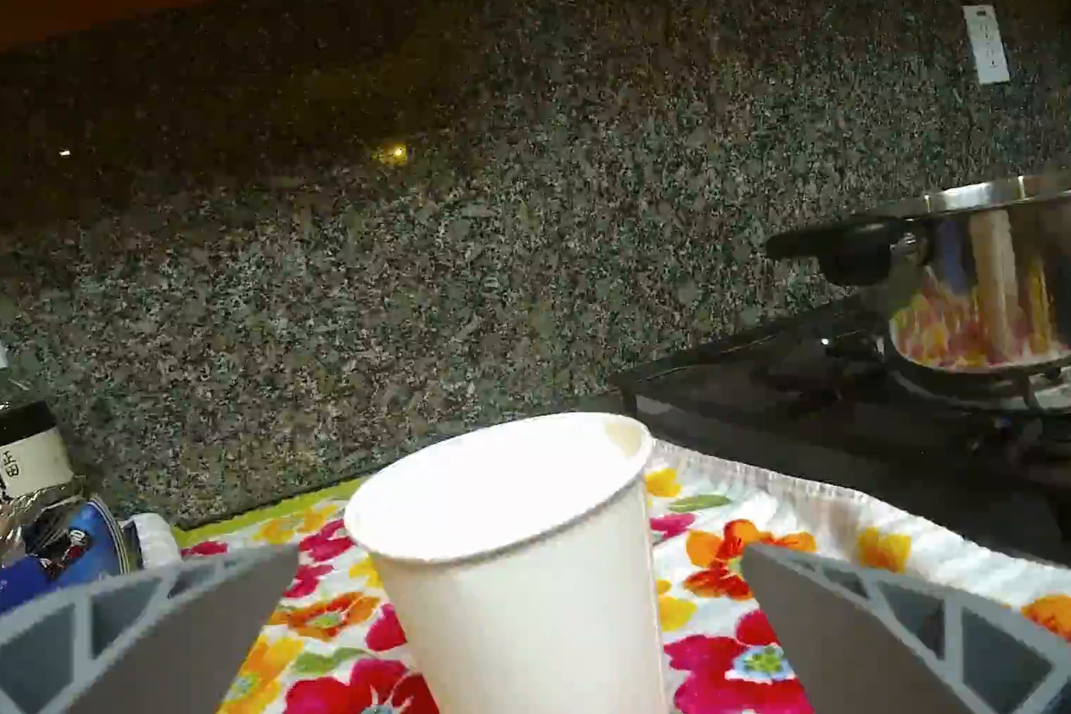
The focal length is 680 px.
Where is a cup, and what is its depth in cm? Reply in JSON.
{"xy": [523, 644], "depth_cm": 15.1}
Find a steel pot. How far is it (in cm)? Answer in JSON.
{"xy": [1057, 276], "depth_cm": 27.6}
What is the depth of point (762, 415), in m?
0.460
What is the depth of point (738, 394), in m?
0.517
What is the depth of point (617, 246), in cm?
71.3
